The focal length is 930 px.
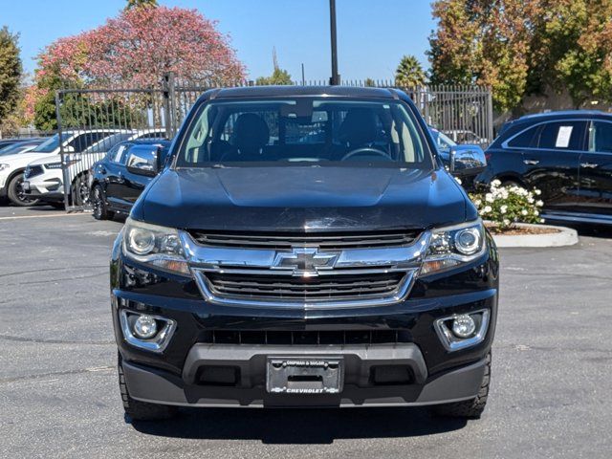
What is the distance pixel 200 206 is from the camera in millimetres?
4348

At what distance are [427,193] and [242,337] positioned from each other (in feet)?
3.93

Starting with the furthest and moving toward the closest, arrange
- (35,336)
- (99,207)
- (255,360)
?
(99,207)
(35,336)
(255,360)

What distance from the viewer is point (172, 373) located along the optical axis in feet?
13.9

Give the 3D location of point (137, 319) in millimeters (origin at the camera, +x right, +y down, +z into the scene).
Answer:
(-777, 416, 4277)

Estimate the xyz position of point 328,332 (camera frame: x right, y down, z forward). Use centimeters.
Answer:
(10, 45, 411)

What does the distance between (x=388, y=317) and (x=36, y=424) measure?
217 cm

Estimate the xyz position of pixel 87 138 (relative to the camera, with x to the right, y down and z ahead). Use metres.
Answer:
(-4.52, -1.89, 19.20)

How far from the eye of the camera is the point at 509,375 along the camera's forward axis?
5.93m

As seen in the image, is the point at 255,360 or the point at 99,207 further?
the point at 99,207

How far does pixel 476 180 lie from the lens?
1463cm

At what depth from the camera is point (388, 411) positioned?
5227 mm

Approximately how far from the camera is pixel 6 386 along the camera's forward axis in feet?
19.1

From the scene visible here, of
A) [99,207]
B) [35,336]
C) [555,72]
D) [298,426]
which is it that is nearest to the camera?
[298,426]

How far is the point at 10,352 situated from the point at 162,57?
39.9 m

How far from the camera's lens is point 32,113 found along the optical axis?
63.5 m

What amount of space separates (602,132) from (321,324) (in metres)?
10.1

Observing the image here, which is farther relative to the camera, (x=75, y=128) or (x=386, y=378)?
(x=75, y=128)

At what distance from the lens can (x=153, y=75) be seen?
4478cm

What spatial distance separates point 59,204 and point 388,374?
18.8 m

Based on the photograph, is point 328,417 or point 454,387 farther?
point 328,417

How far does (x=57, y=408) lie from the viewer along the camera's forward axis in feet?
17.4

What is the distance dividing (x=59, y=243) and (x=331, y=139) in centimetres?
896
